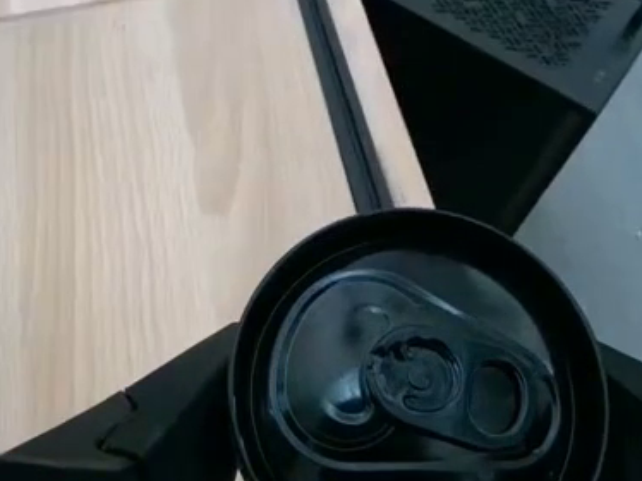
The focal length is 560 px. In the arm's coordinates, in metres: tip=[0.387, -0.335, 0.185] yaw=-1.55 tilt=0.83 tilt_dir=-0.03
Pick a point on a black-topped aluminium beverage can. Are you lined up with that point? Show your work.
Black-topped aluminium beverage can: pixel (417, 370)
Spot straight below the gripper: (400, 348)
Gap right in the image ≈ -0.002 m
Gap up in the image ≈ -0.013 m
Image right, in the arm's axes = (cos(yaw), sin(yaw)) = (cos(-1.55), sin(-1.55)) = (0.021, -1.000)
Image up, in the arm's axes = (-sin(yaw), cos(yaw)) = (1.000, 0.021)
Move = gap right · image right + gap up · image up = -0.002 · (0.021, -1.000) + (-0.013) · (1.000, 0.021) = (-0.013, 0.002) m
New position = tip + move = (0.387, -0.335) + (-0.013, 0.002) = (0.374, -0.333) m
Distance to move = √((-0.013)² + 0.002²) = 0.013 m
Lined up (within 0.02 m)? 0.013 < 0.02, so yes
